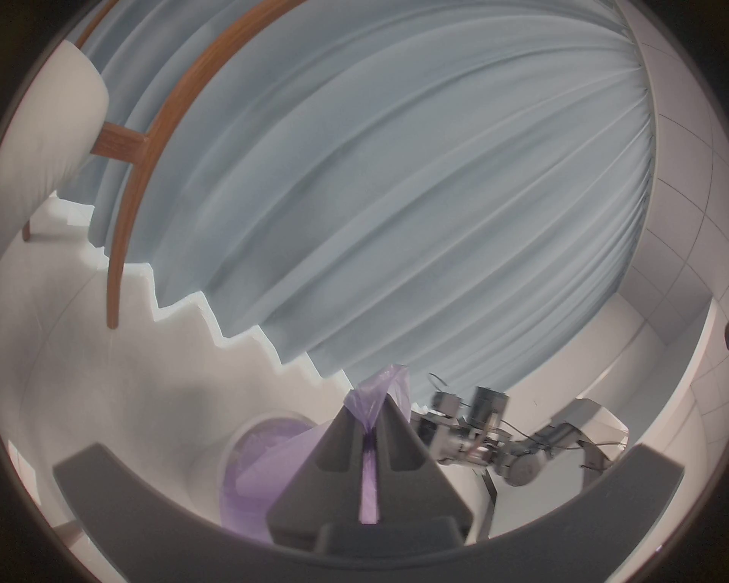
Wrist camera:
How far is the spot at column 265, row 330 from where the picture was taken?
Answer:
554 mm
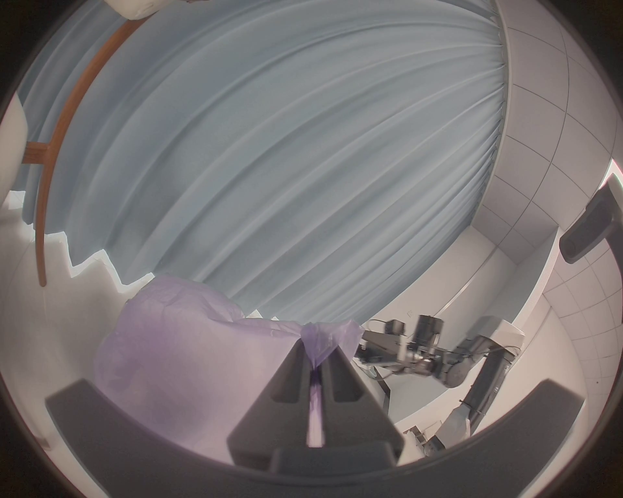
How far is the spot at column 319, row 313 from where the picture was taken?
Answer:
1292 mm
